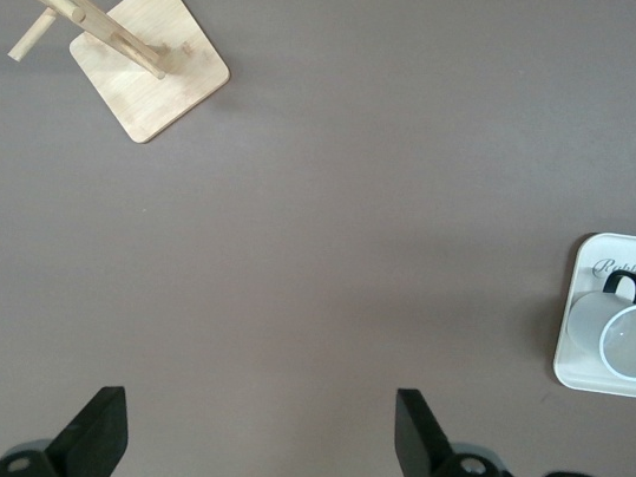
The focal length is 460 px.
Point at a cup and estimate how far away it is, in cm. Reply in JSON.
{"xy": [633, 345], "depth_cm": 60.0}
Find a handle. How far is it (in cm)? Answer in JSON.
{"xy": [611, 283], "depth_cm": 59.4}
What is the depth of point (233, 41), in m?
0.60
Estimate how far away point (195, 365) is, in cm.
66.6
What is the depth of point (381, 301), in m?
0.64
